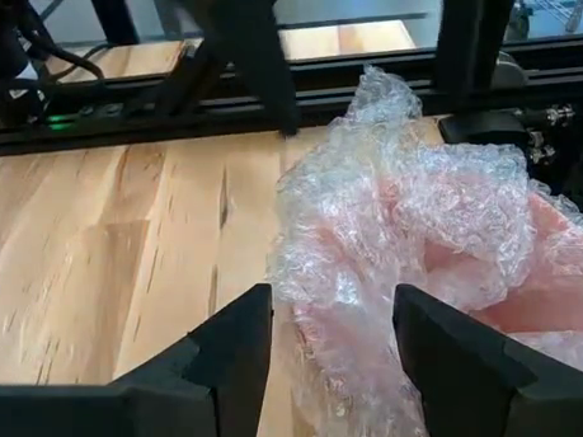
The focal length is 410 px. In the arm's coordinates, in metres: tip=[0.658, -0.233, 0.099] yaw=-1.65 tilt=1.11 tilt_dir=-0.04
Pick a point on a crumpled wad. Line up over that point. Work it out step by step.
Crumpled wad: at (447, 266)
Going straight down, the gripper lands at: (337, 341)
Gap right in the picture ≈ 0.039 m
Gap up in the picture ≈ 0.024 m
Picture right, in the arm's axes = (cos(yaw), sin(yaw)) = (cos(-1.65), sin(-1.65)) = (-0.079, -0.997)
Picture up, in the arm's axes = (-sin(yaw), cos(yaw)) = (0.997, -0.079)
Move = gap right × picture right + gap up × picture up = 0.039 × (-0.079, -0.997) + 0.024 × (0.997, -0.079) = (0.021, -0.041) m
Goal = tip + move = (0.658, -0.233) + (0.021, -0.041) = (0.679, -0.274) m
Length of the move = √(0.021² + (-0.041)²) = 0.046 m
Lined up to begin with (within 0.02 m)? 0.046 ≥ 0.02, so no
